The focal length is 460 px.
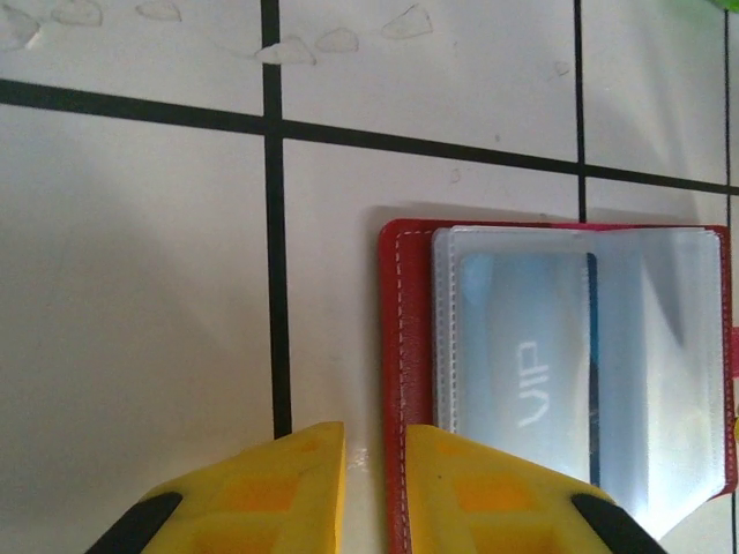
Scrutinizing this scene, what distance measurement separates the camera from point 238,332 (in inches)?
3.51

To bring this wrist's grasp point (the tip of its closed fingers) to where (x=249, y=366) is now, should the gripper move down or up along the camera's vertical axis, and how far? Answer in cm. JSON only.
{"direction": "up", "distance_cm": 1.7}

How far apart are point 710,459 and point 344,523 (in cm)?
14.8

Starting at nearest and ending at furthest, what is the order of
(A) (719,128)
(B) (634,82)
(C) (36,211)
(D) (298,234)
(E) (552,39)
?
(C) (36,211), (D) (298,234), (E) (552,39), (B) (634,82), (A) (719,128)

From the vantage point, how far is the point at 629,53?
15.5cm

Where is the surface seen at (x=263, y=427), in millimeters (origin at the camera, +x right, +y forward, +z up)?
(-21, 92, -30)

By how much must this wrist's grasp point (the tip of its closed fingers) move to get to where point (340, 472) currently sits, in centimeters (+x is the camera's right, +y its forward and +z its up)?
(-0.6, -2.1, 0.4)

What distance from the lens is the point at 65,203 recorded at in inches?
2.95

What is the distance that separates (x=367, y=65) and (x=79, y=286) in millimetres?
75

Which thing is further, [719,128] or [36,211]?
[719,128]

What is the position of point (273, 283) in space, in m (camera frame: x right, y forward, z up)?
(-0.019, 0.093, -0.001)

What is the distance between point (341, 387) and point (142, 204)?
0.177 feet

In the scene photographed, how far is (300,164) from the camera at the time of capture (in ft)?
0.313

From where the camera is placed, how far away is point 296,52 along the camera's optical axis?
0.311ft

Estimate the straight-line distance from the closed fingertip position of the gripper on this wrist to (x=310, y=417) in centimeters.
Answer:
1.5

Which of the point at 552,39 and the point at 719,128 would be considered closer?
the point at 552,39

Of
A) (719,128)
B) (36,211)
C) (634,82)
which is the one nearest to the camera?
(36,211)

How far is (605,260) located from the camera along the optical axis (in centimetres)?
13.3

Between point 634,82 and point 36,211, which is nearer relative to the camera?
point 36,211

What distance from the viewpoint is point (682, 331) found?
0.510ft

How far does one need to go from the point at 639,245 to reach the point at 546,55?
0.065 metres

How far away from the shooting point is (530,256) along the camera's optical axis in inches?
4.49

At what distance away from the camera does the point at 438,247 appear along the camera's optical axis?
0.100 m

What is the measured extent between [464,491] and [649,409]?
10.5 centimetres

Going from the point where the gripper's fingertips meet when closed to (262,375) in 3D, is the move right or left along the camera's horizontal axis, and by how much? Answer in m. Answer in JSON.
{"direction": "left", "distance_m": 0.022}

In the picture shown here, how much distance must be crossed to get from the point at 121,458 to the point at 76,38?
7.2 centimetres

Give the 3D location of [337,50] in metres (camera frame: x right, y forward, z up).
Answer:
(-0.006, 0.100, 0.050)
